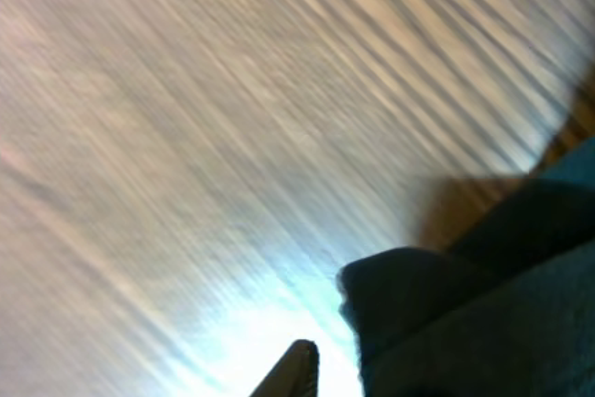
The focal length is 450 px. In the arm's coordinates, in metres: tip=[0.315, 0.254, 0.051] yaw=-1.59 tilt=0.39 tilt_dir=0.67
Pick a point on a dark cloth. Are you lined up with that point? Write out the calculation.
Dark cloth: at (583, 335)
Spot straight below the gripper: (392, 284)
Error right in the picture ≈ 0.058 m
Error up in the picture ≈ -0.009 m
Picture right, in the arm's axes = (cos(yaw), sin(yaw)) = (cos(-1.59), sin(-1.59)) = (-0.019, -1.000)
Picture up, in the arm's axes = (-sin(yaw), cos(yaw)) = (1.000, -0.019)
Move = error right * picture right + error up * picture up = 0.058 * (-0.019, -1.000) + (-0.009) * (1.000, -0.019) = (-0.010, -0.058) m
Goal = tip + move = (0.315, 0.254) + (-0.010, -0.058) = (0.305, 0.196) m
Length of the move = sqrt((-0.010)^2 + (-0.058)^2) = 0.059 m
Lined up (within 0.02 m)? 0.059 >= 0.02, so no
